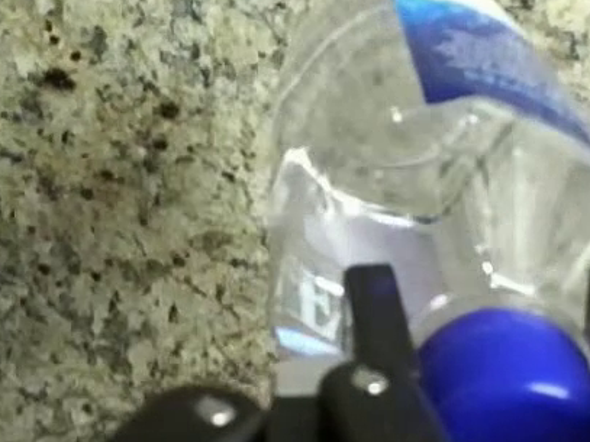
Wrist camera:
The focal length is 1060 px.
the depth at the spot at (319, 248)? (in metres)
0.18

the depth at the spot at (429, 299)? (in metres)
0.17

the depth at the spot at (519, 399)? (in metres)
0.14

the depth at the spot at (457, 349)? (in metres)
0.15

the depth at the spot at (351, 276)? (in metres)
0.16

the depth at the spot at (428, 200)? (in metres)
0.18

